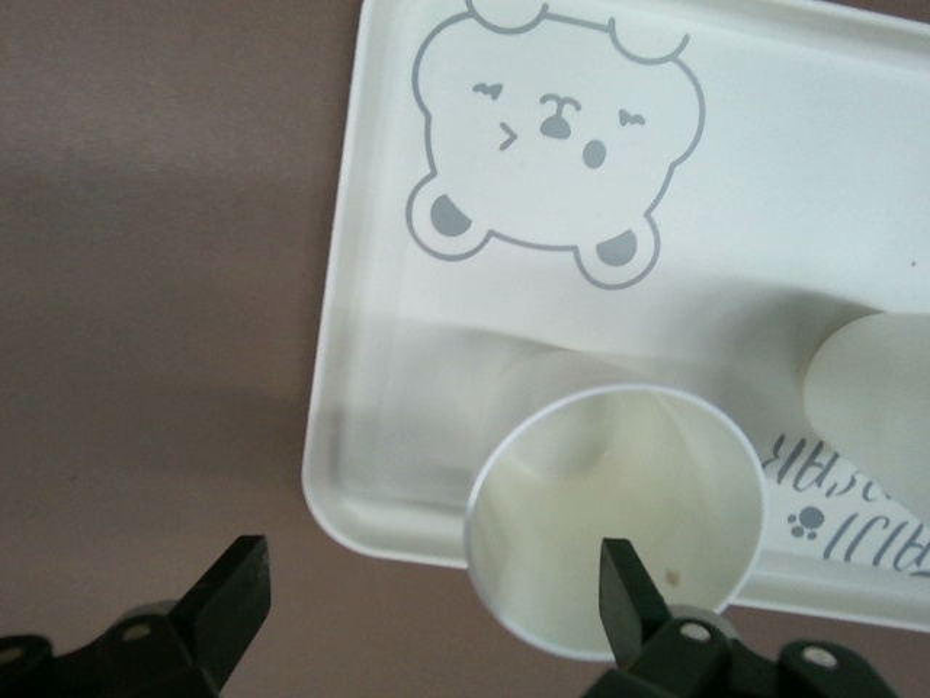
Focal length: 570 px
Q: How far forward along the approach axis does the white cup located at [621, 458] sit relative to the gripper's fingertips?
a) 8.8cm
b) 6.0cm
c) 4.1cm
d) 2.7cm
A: b
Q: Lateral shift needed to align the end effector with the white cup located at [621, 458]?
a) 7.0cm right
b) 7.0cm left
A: a
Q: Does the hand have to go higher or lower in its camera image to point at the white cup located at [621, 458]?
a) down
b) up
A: b
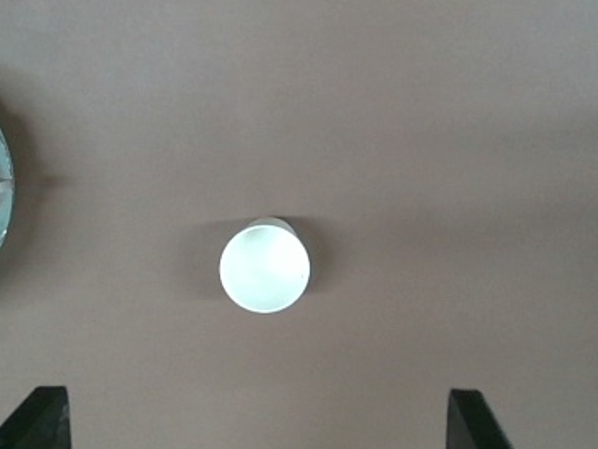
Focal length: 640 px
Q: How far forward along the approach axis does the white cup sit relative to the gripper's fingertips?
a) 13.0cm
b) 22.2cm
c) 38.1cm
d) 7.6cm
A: c
